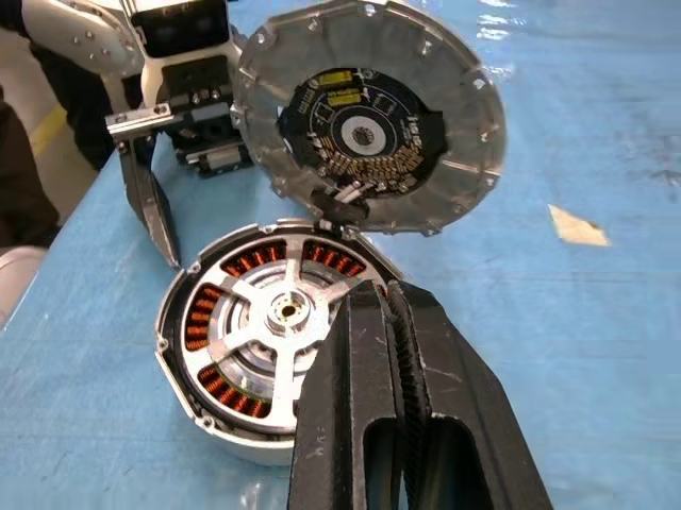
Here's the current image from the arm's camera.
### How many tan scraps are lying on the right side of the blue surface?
There is one tan scrap.

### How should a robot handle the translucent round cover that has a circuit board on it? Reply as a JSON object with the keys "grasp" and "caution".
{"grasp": "hold it gently by the outer rim", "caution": "avoid touching the circuit board or pulling on the wires near its lower edge"}

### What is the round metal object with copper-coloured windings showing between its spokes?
It is an opened electric motor.

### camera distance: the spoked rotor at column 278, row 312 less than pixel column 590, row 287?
yes

